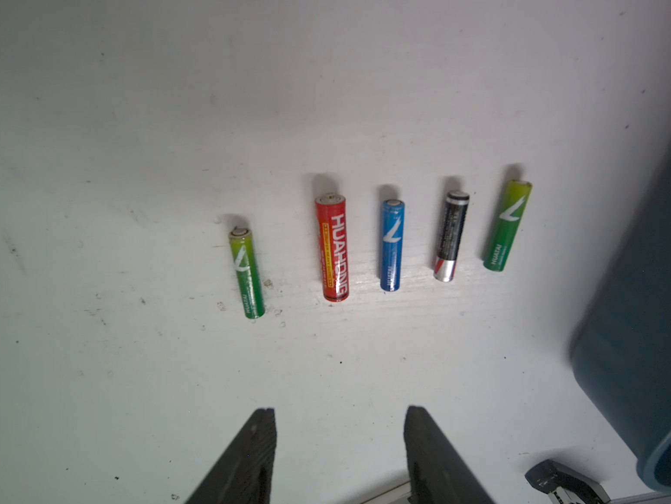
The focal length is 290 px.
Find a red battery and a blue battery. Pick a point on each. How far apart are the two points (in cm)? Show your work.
Red battery: at (328, 203), depth ≈ 12.4 cm
Blue battery: at (392, 207), depth ≈ 13.0 cm
Difference across the image ≈ 2.8 cm
Depth difference = 13.0 − 12.4 = 0.6 cm
Distance = √(difference across the image² + depth difference²) = √(2.8² + 0.6²) = 2.9 cm
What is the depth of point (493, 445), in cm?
24.5
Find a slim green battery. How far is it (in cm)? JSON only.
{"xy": [516, 194], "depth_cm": 13.5}
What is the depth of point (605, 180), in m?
0.15
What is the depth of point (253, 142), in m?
0.12
